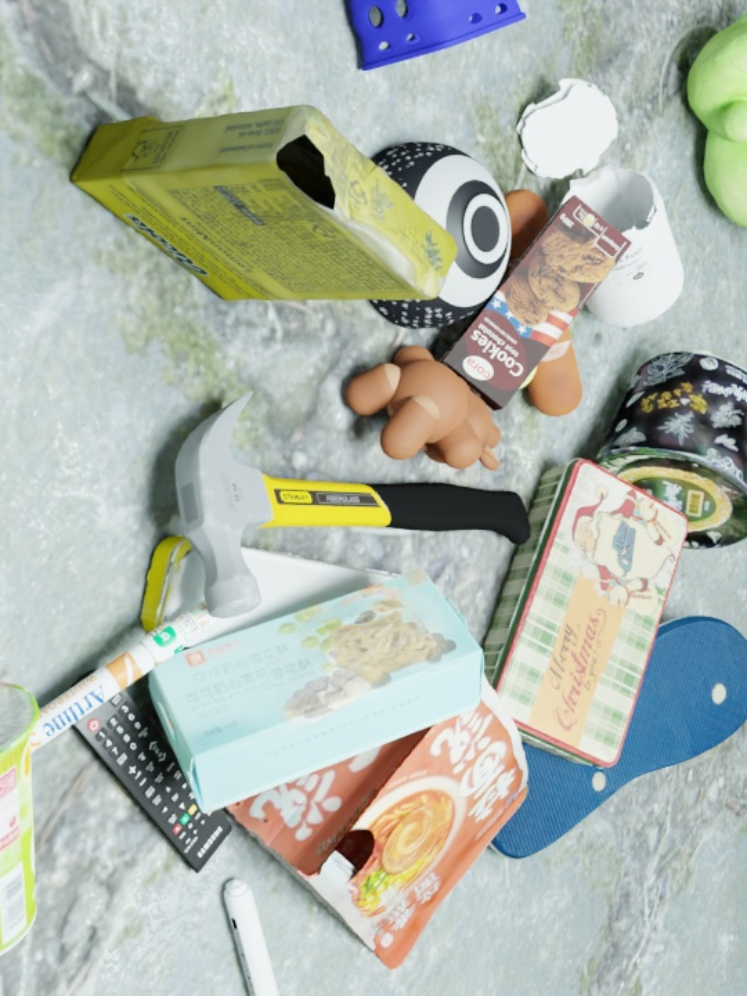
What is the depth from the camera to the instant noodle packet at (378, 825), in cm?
82.3
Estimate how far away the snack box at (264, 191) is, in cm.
63.5
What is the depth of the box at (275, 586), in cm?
76.6
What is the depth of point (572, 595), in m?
0.904
